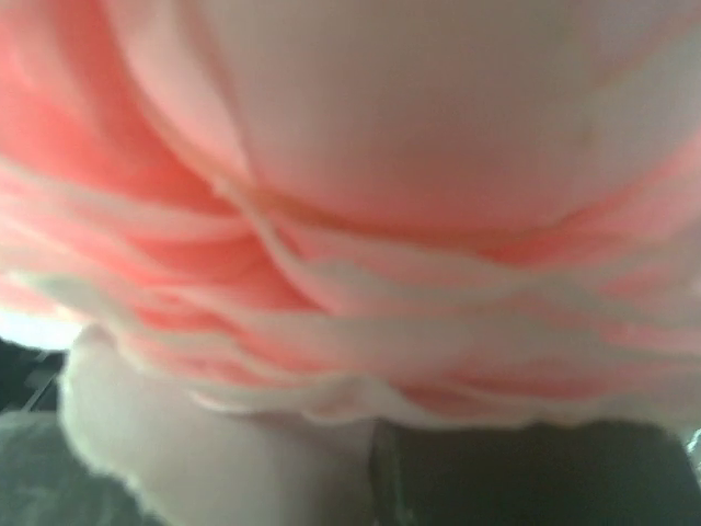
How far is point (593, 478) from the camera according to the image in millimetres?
31

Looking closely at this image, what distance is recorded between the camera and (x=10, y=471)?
30 mm

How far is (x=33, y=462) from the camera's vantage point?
31mm

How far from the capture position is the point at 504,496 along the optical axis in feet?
0.101

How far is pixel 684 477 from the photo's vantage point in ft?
0.102

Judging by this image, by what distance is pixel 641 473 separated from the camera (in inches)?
1.23
